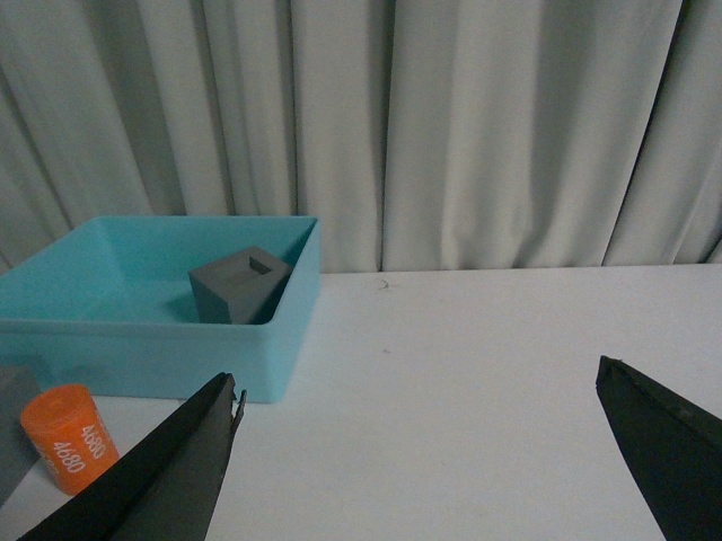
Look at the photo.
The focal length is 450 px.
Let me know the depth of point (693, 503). ~7.6 centimetres
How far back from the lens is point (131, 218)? ~59.7 centimetres
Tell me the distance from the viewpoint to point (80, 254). ~57.1 centimetres
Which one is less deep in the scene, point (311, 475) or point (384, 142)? point (311, 475)
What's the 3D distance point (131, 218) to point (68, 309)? ~13.9 centimetres
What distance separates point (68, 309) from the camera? ~55.0 centimetres
